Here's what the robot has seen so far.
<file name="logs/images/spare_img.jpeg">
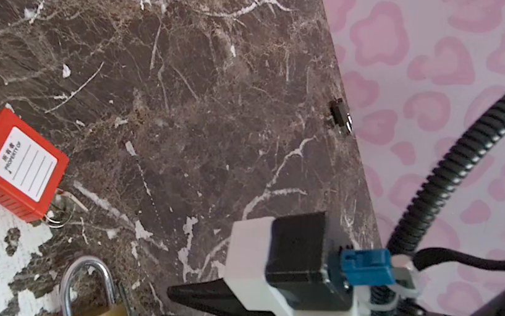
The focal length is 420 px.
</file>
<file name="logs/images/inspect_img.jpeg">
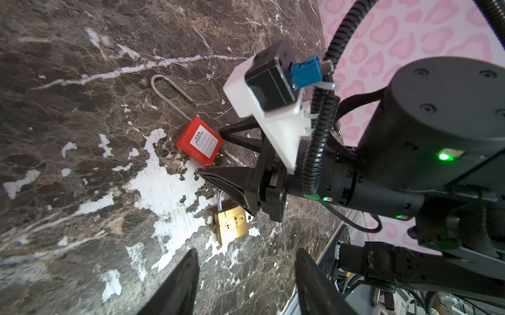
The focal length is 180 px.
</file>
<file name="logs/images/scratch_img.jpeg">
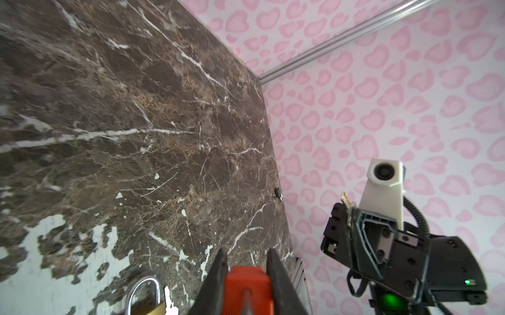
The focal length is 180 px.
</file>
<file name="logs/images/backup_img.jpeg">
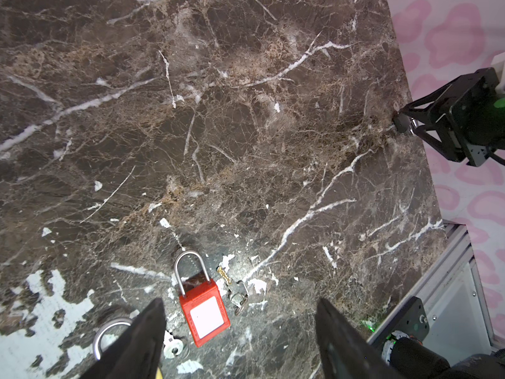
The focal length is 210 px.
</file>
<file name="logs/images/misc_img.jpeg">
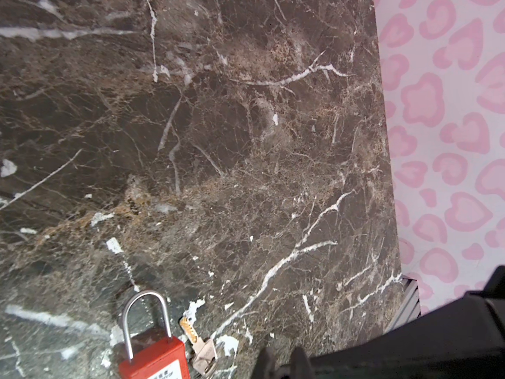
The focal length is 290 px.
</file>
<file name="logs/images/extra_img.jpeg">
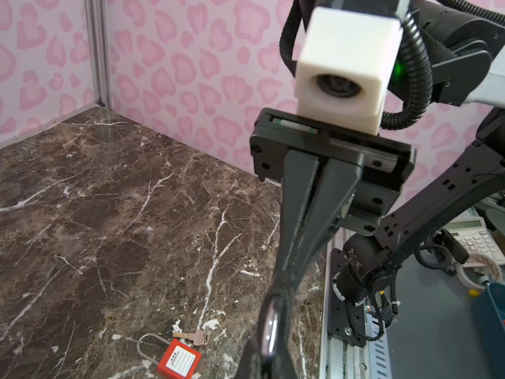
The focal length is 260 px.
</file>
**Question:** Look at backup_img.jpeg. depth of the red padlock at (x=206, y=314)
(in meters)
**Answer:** 0.211 m

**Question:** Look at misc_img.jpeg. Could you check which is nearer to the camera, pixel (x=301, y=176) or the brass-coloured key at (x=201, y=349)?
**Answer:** The brass-coloured key at (x=201, y=349)

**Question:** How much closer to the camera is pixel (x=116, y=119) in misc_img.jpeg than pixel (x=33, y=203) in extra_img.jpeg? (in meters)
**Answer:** 0.276 m

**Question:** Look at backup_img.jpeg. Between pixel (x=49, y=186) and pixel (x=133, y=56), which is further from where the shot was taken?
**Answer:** Pixel (x=133, y=56)

